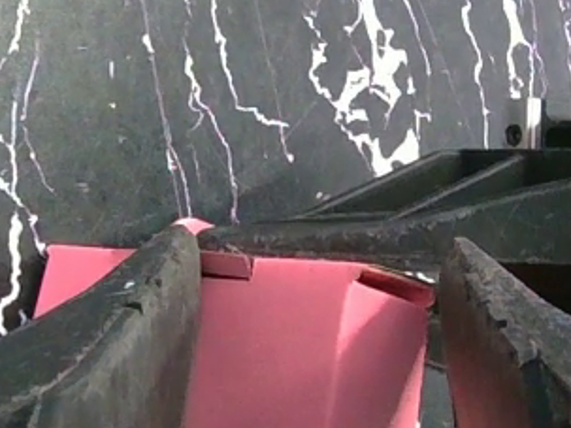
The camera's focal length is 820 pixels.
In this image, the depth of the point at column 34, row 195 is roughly 17.7 centimeters.
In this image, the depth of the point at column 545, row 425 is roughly 7.9 centimeters.
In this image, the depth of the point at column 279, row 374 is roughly 13.4 centimeters.
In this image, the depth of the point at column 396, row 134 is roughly 27.7 centimeters.
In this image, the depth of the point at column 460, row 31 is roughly 30.5 centimeters.
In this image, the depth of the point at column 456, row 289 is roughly 12.6 centimeters.
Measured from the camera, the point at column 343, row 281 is 13.5 centimeters away.
